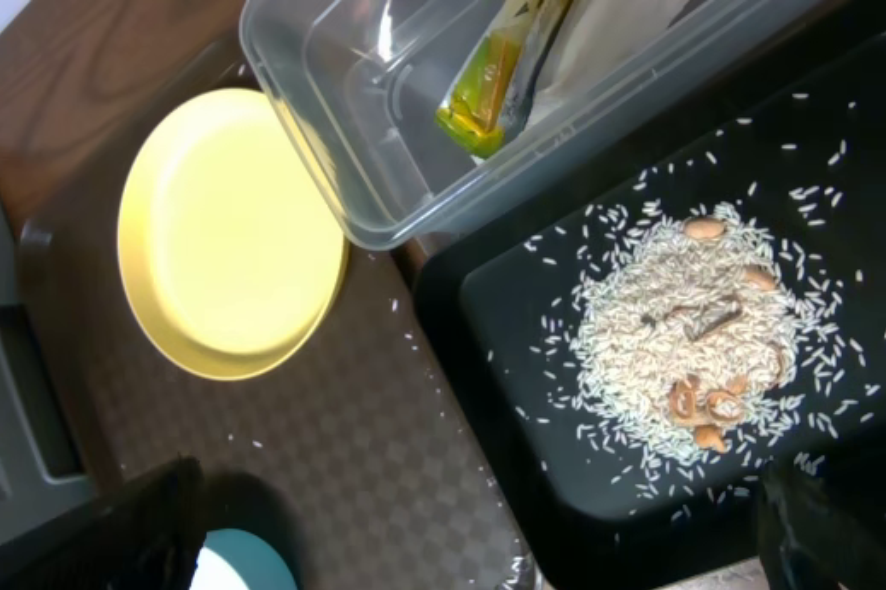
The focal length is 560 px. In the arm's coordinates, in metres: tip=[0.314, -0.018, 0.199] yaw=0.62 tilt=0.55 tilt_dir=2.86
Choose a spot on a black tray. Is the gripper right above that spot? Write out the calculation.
Black tray: pixel (612, 553)
Spot straight below the gripper: (613, 371)
Offset right in the image: about 0.000 m
Offset up in the image: about -0.095 m
Image right, in the arm's axes = (cos(yaw), sin(yaw)) = (cos(0.62), sin(0.62)) = (0.814, 0.581)
Image up, in the arm's axes = (-sin(yaw), cos(yaw)) = (-0.581, 0.814)
Move = offset right * image right + offset up * image up = 0.000 * (0.814, 0.581) + (-0.095) * (-0.581, 0.814) = (0.055, -0.077) m
Goal = tip + move = (0.314, -0.018) + (0.055, -0.077) = (0.369, -0.095) m
Distance to move = sqrt(0.055^2 + (-0.077)^2) = 0.095 m
Lined up (within 0.02 m)? 0.095 >= 0.02, so no
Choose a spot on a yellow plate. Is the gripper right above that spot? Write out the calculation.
Yellow plate: pixel (233, 248)
Spot straight below the gripper: (613, 371)
Offset right in the image: about -0.250 m
Offset up in the image: about 0.070 m
Image right, in the arm's axes = (cos(yaw), sin(yaw)) = (cos(0.62), sin(0.62)) = (0.814, 0.581)
Image up, in the arm's axes = (-sin(yaw), cos(yaw)) = (-0.581, 0.814)
Move = offset right * image right + offset up * image up = -0.250 * (0.814, 0.581) + 0.070 * (-0.581, 0.814) = (-0.244, -0.088) m
Goal = tip + move = (0.314, -0.018) + (-0.244, -0.088) = (0.070, -0.106) m
Distance to move = sqrt((-0.244)^2 + (-0.088)^2) = 0.259 m
Lined up (within 0.02 m)? 0.259 >= 0.02, so no
